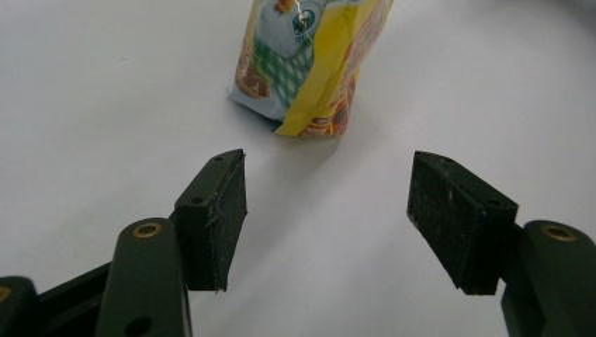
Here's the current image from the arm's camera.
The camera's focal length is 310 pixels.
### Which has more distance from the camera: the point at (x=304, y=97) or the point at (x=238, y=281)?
the point at (x=238, y=281)

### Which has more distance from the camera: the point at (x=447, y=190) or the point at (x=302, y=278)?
the point at (x=302, y=278)

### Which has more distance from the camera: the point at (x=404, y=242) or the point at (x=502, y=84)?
the point at (x=502, y=84)

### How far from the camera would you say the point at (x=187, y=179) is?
162 mm

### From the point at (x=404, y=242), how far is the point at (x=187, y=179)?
125 mm

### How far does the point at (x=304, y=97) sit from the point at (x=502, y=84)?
214 mm

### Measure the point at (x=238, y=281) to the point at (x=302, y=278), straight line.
32 mm

